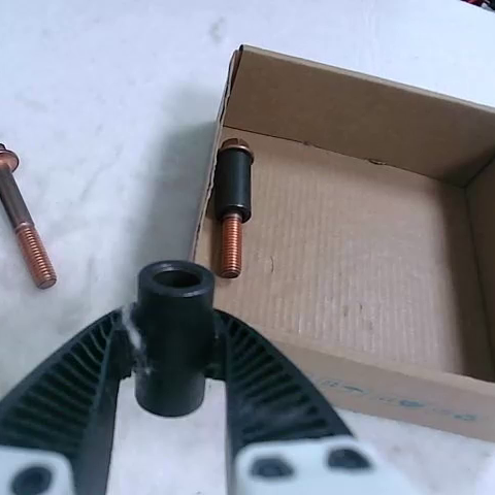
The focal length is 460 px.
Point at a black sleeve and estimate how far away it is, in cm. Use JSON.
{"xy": [174, 335], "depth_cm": 11.3}
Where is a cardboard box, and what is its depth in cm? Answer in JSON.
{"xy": [343, 104], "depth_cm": 24.2}
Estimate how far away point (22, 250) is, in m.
0.208
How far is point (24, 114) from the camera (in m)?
0.260
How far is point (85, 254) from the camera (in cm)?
22.0
